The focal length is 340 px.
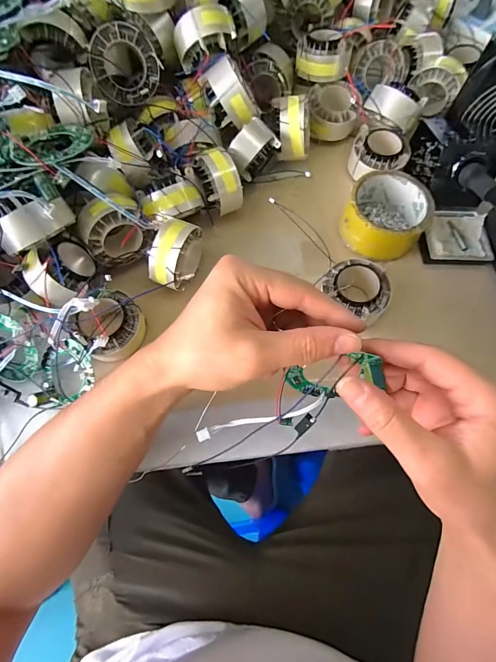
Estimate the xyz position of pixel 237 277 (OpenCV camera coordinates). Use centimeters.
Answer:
(-0.6, -3.2, 20.5)

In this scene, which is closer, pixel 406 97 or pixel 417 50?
pixel 406 97

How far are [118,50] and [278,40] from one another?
21.2 cm

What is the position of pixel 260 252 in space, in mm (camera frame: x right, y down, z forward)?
(14, -88, 389)

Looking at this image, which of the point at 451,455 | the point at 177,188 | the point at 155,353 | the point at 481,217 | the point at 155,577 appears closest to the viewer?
the point at 451,455

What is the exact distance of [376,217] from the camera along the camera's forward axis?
0.398 metres

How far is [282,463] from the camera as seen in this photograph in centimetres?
94.3

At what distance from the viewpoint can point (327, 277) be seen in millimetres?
341

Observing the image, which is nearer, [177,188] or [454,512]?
[454,512]

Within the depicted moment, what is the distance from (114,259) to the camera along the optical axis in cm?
35.1

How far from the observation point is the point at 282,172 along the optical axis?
0.435 metres

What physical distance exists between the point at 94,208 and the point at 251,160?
0.563 feet

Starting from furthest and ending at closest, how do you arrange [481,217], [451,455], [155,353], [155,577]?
[155,577], [481,217], [155,353], [451,455]

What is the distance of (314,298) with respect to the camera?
215 millimetres

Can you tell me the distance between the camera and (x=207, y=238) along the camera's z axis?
38.4 cm

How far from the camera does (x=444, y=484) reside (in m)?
0.190

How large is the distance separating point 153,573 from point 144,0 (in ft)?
2.070

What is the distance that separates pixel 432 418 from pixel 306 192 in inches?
11.83

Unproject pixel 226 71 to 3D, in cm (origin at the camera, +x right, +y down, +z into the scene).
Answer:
(-2.2, -26.4, 35.0)

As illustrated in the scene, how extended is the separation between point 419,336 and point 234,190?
25.0cm

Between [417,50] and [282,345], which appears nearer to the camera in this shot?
[282,345]

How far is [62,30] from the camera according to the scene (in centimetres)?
32.4

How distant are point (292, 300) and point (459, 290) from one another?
255 millimetres
